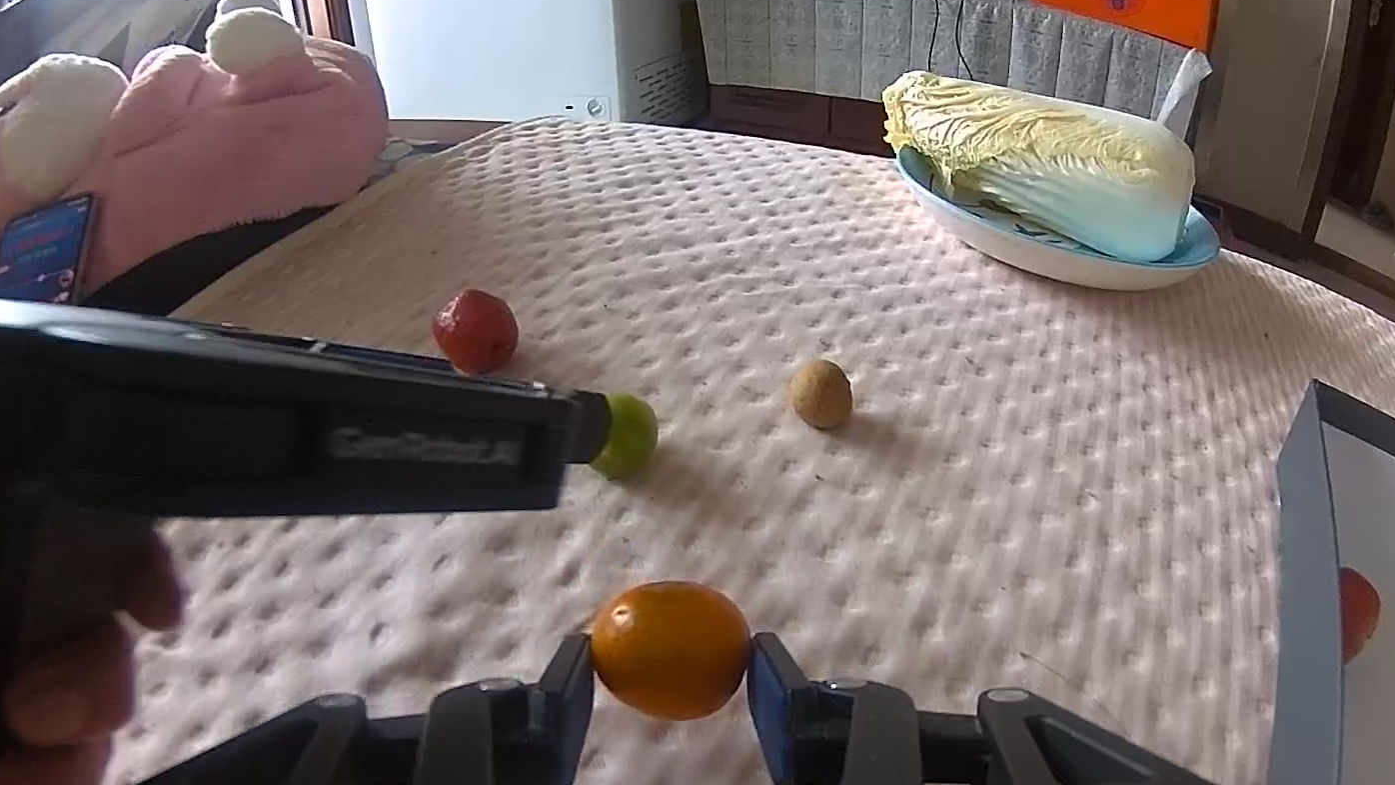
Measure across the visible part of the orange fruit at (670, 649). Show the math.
Physical span ≈ 2.5 cm
Edge pixels: (670, 582), (670, 719)
Apparent span = 719 − 582 = 137 px
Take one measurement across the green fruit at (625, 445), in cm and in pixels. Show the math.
Physical span ≈ 2.7 cm
Edge pixels: (617, 479), (637, 398)
Apparent span = √((637 − 617)² + (479 − 398)²) = 83 px
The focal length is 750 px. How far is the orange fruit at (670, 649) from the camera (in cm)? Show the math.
Distance from the camera = focal length × physical span / apparent span = 750 × 2.5 / 137 = 13.7 cm
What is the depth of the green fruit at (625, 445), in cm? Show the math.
Distance from the camera = focal length × physical span / apparent span = 750 × 2.7 / 83 = 24.4 cm
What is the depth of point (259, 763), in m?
0.069
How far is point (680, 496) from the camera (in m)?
0.239
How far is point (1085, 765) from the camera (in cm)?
7.1
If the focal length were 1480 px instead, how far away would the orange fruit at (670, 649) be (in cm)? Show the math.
Distance from the camera = focal length × physical span / apparent span = 1480 × 2.5 / 137 = 27.0 cm
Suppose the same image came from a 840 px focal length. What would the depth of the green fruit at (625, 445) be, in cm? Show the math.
Distance from the camera = focal length × physical span / apparent span = 840 × 2.7 / 83 = 27.3 cm
